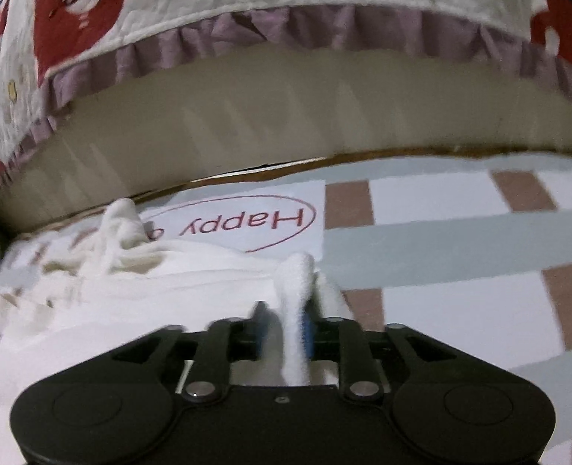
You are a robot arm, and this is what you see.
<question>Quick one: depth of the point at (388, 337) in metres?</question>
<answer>0.084 meters</answer>
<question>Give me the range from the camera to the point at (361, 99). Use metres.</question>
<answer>0.266 meters</answer>
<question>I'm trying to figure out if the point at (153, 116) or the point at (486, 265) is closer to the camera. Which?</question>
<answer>the point at (486, 265)</answer>
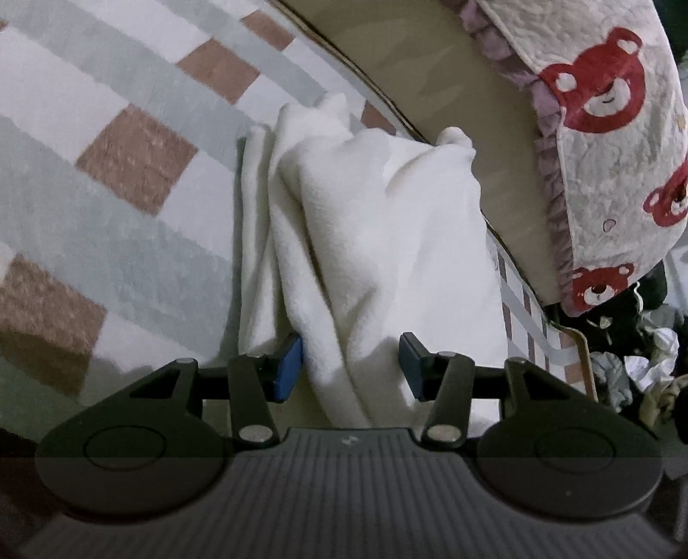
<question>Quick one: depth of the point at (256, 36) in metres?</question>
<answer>0.288 meters</answer>
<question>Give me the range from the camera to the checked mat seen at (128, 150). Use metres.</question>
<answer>0.163 meters</answer>
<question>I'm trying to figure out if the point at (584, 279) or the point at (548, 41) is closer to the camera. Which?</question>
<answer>the point at (548, 41)</answer>
